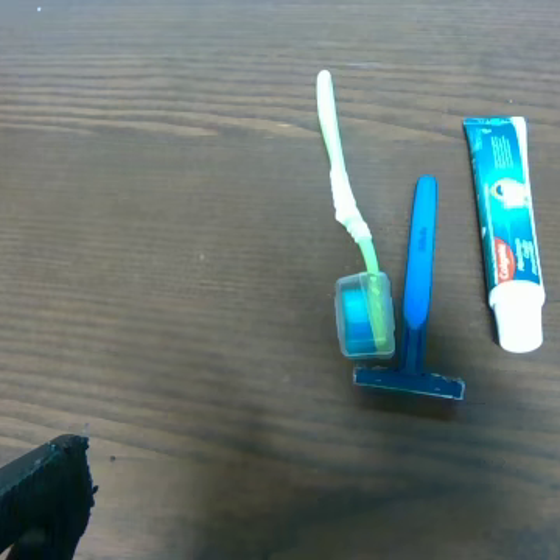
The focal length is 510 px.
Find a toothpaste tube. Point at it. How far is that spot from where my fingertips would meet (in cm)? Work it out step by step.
Where the fingertips would meet: at (315, 459), depth ≈ 9.5 cm
Toothpaste tube: at (495, 133), depth ≈ 25.6 cm
Ahead = object depth - fingertip depth = 25.6 - 9.5 = 16.1 cm
Right of the fingertips ≈ 9.0 cm
Down from the fingertips ≈ -10.9 cm
Total distance = √(ahead² + right² + down²) = √(16.1² + 9.0² + (-10.9)²) = 21.4 cm
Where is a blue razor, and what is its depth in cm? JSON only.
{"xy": [408, 380], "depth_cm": 19.5}
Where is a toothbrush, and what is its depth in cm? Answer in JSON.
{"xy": [346, 210], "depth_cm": 25.1}
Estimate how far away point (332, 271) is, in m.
0.235
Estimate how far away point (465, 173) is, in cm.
26.4
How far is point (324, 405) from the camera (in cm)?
20.1
